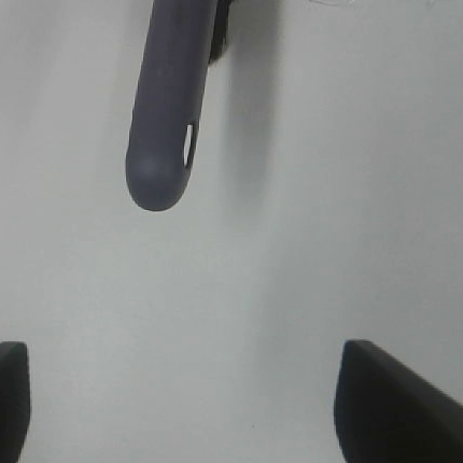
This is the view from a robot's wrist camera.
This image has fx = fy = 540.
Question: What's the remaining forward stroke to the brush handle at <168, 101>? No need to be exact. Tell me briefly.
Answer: 0.13 m ahead.

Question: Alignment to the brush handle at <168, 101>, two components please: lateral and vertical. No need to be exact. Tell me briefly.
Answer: Go 0.00 m to the left and 0.05 m up.

